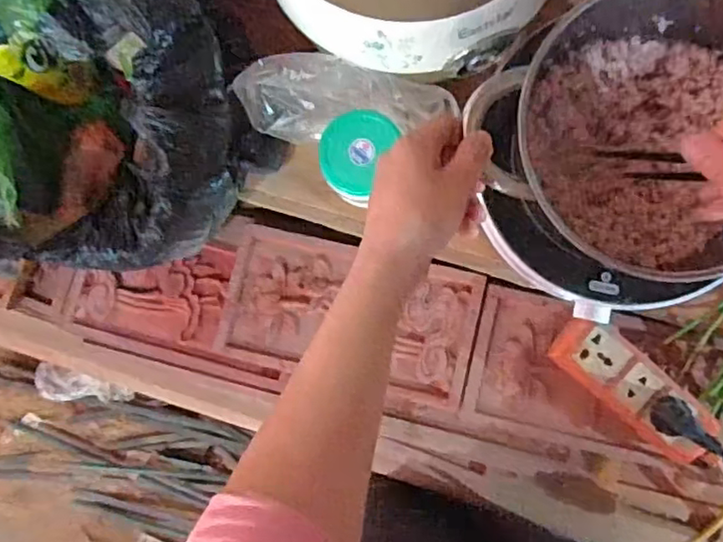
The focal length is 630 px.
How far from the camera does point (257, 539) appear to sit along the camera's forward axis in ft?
0.954

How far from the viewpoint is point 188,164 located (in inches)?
19.93

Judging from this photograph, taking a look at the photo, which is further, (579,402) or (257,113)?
(579,402)

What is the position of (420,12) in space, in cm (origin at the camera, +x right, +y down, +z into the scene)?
(4.0, -17.6, 42.4)

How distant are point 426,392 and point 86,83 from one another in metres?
0.440

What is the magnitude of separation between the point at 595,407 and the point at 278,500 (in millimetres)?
398

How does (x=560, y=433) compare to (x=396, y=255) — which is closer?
(x=396, y=255)

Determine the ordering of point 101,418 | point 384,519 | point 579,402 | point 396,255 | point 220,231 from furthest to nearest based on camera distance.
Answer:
point 101,418, point 384,519, point 220,231, point 579,402, point 396,255

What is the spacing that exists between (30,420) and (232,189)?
1.081 metres

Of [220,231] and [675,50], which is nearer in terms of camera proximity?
[675,50]

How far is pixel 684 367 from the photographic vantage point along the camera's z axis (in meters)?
0.595

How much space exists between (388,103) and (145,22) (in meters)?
0.201

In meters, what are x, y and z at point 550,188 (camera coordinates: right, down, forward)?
(0.155, -0.068, 0.506)

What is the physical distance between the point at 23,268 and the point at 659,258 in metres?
0.721

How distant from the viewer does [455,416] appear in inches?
24.01

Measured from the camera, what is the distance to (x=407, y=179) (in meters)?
0.391

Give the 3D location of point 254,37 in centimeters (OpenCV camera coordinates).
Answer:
(-10.4, -22.9, 61.9)

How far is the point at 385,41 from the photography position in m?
0.458

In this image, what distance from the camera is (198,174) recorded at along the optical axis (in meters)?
0.517

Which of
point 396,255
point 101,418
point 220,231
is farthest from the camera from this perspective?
point 101,418

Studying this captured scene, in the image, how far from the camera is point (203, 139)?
51.1cm

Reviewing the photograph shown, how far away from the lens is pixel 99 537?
143.3 cm

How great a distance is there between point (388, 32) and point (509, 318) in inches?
11.80
